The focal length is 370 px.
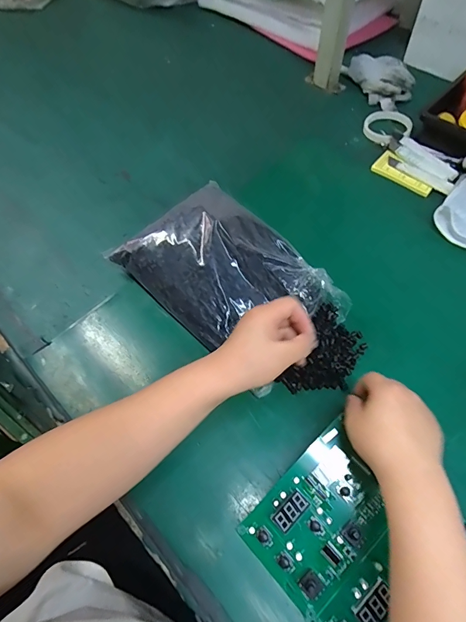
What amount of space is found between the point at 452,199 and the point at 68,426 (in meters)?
0.614

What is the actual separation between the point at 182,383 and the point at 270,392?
0.146 metres

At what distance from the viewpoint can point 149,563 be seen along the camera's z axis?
457 mm

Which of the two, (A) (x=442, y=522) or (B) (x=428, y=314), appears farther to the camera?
(B) (x=428, y=314)

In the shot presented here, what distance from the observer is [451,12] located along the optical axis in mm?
778

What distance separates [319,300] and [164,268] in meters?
0.212

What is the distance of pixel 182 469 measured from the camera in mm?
419

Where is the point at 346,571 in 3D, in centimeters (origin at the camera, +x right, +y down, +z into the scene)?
(10.7, 24.5, 34.9)

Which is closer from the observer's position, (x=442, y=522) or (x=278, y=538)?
(x=442, y=522)

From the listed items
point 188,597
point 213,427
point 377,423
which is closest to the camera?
point 377,423

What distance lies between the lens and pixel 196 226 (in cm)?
50.8

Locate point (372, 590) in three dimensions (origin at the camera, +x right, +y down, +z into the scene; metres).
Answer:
(0.125, 0.251, 0.333)

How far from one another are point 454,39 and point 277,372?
2.952 ft

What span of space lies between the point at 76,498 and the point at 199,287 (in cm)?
27.2

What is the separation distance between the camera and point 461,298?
0.567m

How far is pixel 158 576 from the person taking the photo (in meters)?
0.446

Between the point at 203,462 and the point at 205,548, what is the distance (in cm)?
8.2

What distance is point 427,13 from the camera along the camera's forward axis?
2.623ft

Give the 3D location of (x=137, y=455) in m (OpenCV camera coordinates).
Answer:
(-0.084, 0.127, 0.324)

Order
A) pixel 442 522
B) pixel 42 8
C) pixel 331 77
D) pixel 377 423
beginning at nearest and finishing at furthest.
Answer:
pixel 442 522
pixel 377 423
pixel 331 77
pixel 42 8

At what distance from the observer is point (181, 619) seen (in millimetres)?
417

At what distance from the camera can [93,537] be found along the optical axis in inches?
19.44

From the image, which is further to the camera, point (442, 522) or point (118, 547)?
point (118, 547)
